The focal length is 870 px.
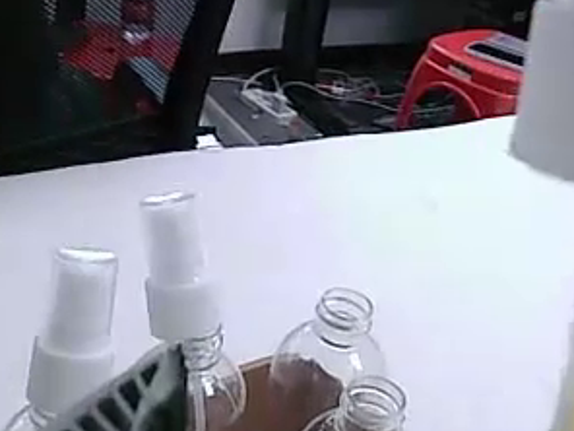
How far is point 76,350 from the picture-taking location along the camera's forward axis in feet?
0.76

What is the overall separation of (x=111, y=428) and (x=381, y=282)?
16.02 inches

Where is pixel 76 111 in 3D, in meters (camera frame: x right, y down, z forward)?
(-0.174, -0.086, 0.712)

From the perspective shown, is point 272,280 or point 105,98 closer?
point 272,280

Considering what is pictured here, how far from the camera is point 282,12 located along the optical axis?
2.28 m

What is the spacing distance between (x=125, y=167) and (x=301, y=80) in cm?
174.9

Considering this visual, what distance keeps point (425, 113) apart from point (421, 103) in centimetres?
2.4

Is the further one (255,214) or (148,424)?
(255,214)

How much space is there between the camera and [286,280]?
19.43 inches

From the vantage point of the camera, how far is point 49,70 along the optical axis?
675mm

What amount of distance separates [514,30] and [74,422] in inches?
90.69

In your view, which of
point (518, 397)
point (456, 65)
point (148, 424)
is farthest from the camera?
point (456, 65)

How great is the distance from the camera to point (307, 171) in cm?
60.7

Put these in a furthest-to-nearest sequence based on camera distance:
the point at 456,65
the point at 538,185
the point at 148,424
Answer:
the point at 456,65 → the point at 538,185 → the point at 148,424

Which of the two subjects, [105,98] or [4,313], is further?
[105,98]

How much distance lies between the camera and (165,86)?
2.396 ft

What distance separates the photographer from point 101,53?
679 millimetres

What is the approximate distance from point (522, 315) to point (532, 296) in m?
0.02

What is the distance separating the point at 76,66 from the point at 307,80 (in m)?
1.62

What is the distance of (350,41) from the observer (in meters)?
2.40

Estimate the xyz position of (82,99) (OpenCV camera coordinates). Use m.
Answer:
(-0.168, -0.095, 0.708)

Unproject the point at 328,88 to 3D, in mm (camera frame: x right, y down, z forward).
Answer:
(111, -338, 2318)

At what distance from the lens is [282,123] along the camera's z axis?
2192mm
